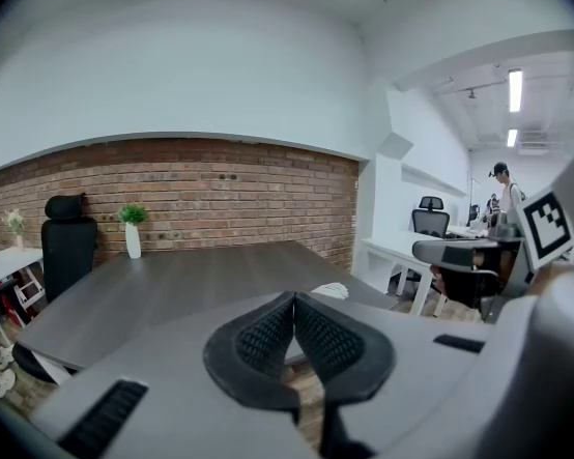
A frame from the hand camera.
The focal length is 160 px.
| the spot at pixel (274,236) depth | 44.4 inches |
| real distance the spot at pixel (403,161) to the brick wall at (220,199) | 73.1 inches |
| camera-nearest of the brick wall at (220,199) and the spot at pixel (220,118) | the spot at pixel (220,118) |
| the spot at pixel (390,241) z distance from camera | 44.2 inches |
| estimated depth of the spot at pixel (195,162) | 32.6 inches |
| camera-to-spot at pixel (403,161) distance | 54.3 inches |
